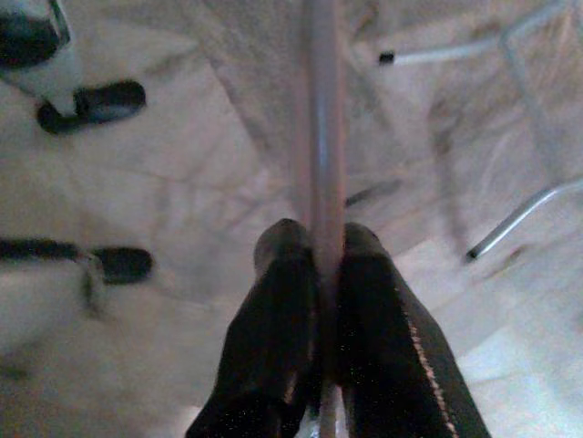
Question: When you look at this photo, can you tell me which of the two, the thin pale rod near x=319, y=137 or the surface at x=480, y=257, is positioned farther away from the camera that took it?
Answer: the surface at x=480, y=257

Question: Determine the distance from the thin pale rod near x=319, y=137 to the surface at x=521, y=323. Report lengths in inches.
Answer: about 39.8 inches

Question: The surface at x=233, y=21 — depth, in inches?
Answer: about 30.4 inches

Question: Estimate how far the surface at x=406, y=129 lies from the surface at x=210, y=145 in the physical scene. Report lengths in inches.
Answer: about 17.5 inches

